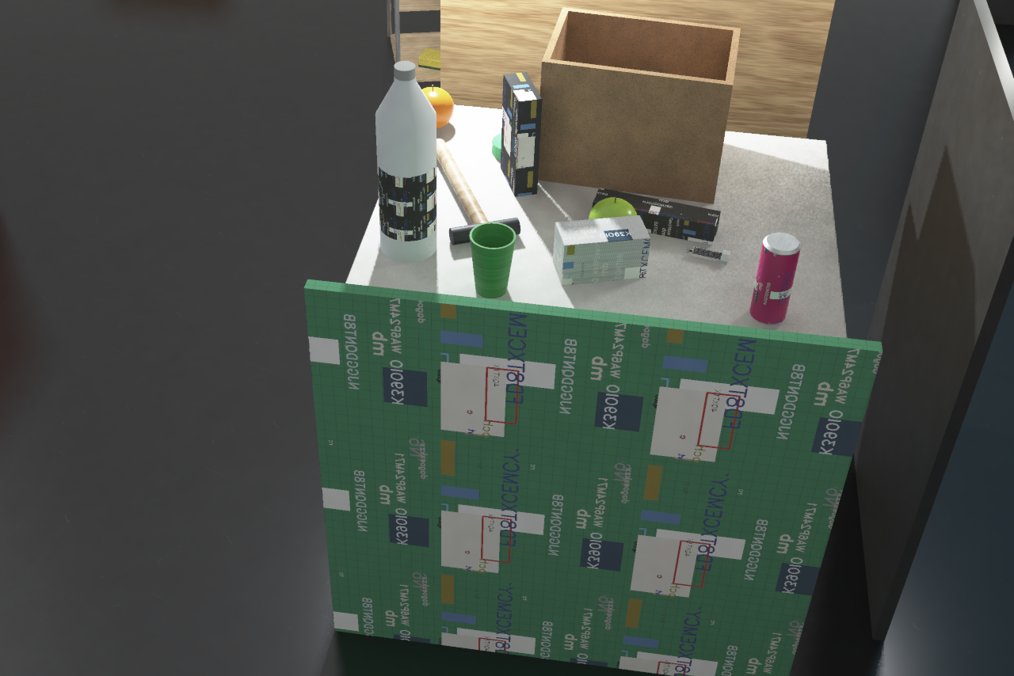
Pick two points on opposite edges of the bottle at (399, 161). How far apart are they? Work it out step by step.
Physical span ≈ 8.5 cm
Opposite edges: (377, 162), (436, 161)
Span in the image = √((436 - 377)² + (162 - 161)²) = 59 px
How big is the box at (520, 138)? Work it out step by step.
Physical span ≈ 19.9 cm
Opposite edges: (519, 196), (523, 72)
Span in the image = √((523 - 519)² + (196 - 72)²) = 124 px
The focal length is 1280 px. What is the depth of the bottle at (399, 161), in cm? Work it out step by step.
Depth = focal length · physical span / span in the image = 1280 · 8.5 / 59 = 184.4 cm
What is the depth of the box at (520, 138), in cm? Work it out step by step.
Depth = focal length · physical span / span in the image = 1280 · 19.9 / 124 = 205.4 cm
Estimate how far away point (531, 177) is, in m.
2.09
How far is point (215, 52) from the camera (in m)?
3.77
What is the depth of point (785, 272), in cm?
180.2
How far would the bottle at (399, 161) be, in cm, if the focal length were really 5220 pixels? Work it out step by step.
Depth = focal length · physical span / span in the image = 5220 · 8.5 / 59 = 752.0 cm
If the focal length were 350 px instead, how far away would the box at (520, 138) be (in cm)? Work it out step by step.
Depth = focal length · physical span / span in the image = 350 · 19.9 / 124 = 56.2 cm
